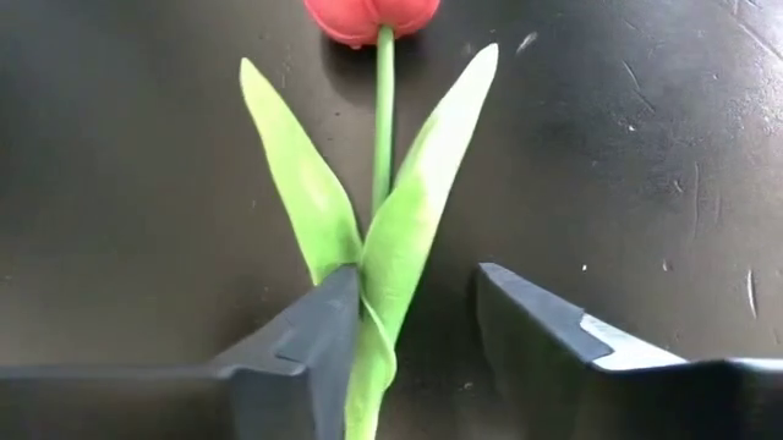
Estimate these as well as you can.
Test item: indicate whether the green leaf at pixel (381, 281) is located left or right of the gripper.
left
